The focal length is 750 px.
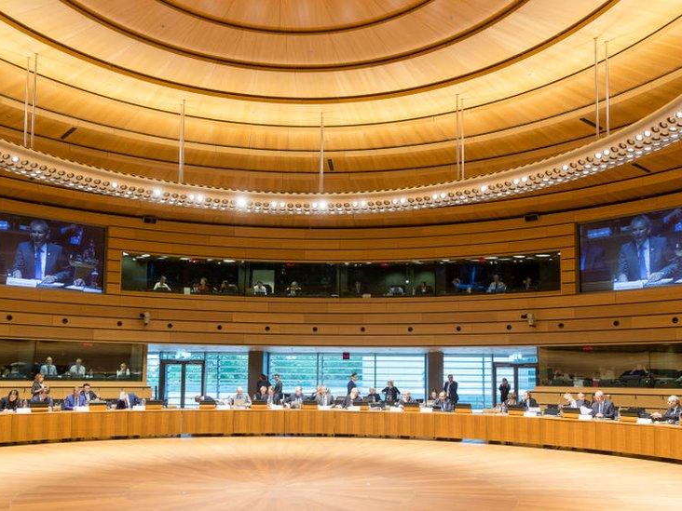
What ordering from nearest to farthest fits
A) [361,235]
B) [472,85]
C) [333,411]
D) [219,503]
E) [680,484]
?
[219,503] < [680,484] < [472,85] < [333,411] < [361,235]

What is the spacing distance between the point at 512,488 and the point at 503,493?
412mm

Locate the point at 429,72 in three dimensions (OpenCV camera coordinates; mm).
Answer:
(1281, -2645, 10750)

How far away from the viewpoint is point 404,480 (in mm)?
9635

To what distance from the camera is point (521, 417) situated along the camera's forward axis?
13585 millimetres

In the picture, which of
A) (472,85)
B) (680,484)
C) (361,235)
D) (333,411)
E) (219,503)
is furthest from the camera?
(361,235)

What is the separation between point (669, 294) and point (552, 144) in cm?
375

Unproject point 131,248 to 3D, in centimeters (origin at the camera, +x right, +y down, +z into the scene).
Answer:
(-484, -15, 1717)

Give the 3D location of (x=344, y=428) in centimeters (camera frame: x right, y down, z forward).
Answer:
(6, 348, 1495)

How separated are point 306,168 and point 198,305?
431 centimetres

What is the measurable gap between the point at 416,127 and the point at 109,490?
8.04 m

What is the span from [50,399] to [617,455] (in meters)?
9.86

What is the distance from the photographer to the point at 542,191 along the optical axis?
1568 cm

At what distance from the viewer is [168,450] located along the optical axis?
40.1ft

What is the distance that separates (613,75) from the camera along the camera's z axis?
10.8m

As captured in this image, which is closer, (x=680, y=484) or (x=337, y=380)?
(x=680, y=484)

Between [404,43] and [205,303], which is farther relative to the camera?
[205,303]

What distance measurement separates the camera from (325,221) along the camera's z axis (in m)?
18.2

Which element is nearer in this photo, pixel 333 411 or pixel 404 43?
pixel 404 43

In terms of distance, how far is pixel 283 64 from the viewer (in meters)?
10.5

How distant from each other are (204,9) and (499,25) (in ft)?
11.8

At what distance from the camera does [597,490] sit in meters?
8.97

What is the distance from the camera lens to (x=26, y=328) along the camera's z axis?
15528mm
